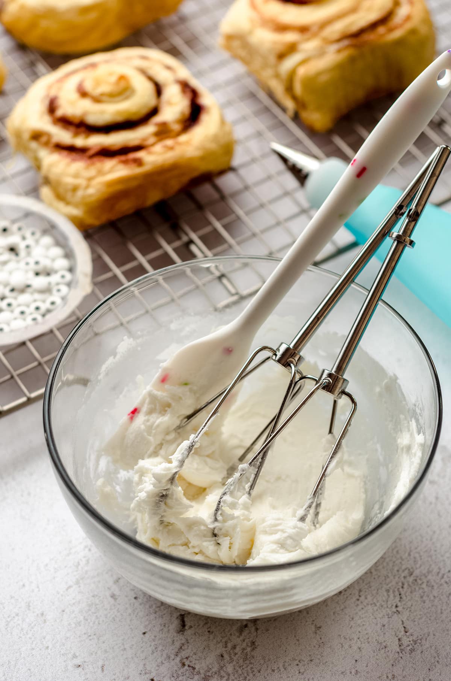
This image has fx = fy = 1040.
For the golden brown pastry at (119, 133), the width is 10.5 cm.
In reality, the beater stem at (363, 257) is 0.5 cm wide.
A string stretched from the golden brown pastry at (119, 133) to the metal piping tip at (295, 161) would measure 11.7 cm.
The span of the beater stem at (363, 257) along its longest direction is 11.7 cm.
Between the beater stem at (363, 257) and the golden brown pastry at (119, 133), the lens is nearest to the beater stem.
